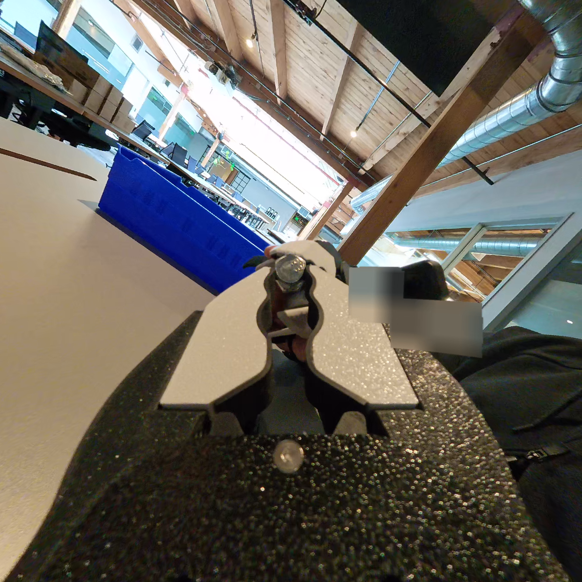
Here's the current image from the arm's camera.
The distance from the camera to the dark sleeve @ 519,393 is 29 cm.
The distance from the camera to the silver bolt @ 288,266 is 13 cm.
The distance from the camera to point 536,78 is 223 cm.
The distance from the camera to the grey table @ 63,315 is 18 cm.
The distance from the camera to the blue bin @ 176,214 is 38 cm.
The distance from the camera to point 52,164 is 42 cm.
